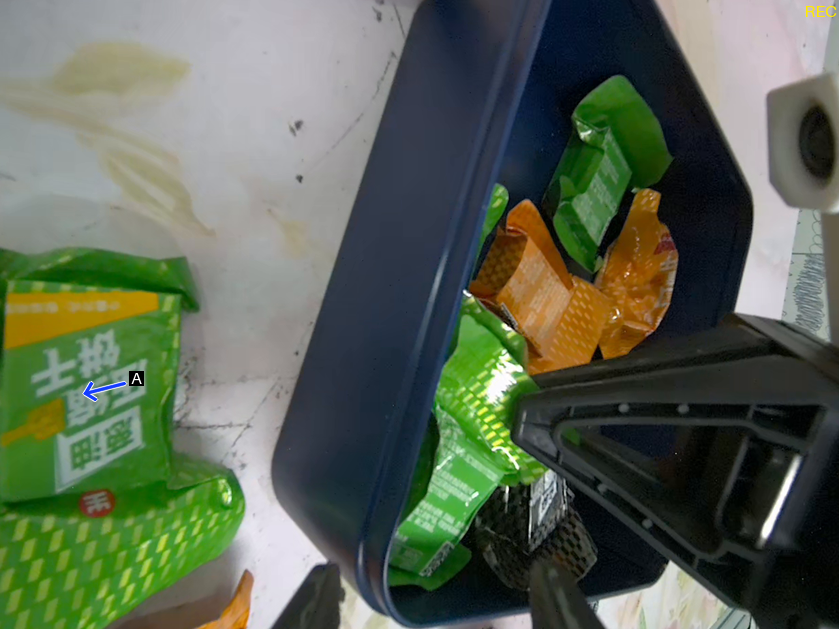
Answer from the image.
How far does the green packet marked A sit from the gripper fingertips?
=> Around 83 mm, I'd say.
